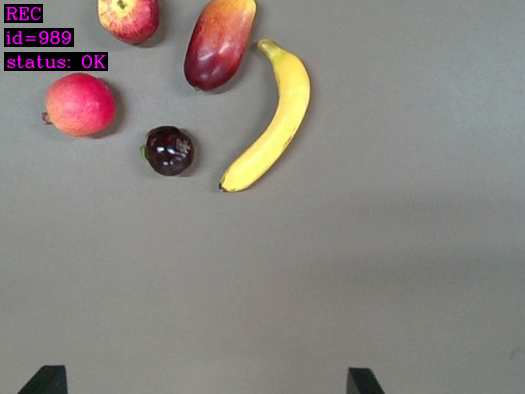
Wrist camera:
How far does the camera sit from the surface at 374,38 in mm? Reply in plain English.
Looks like 595 millimeters.
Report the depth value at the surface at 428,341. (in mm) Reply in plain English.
It's roughly 633 millimeters from the lens.
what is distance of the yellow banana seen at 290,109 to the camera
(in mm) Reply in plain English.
It's roughly 568 millimeters from the lens.
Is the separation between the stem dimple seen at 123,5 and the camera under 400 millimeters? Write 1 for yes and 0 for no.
0
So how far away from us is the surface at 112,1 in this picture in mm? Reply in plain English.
It's roughly 529 millimeters from the lens.
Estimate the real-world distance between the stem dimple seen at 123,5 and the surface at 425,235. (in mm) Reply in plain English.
Around 460 millimeters, point to point.
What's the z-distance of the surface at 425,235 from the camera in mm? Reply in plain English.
I'd say 619 millimeters.
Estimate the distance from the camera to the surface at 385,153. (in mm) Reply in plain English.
Depth: 609 millimeters.
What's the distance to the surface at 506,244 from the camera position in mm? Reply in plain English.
That's 619 millimeters.
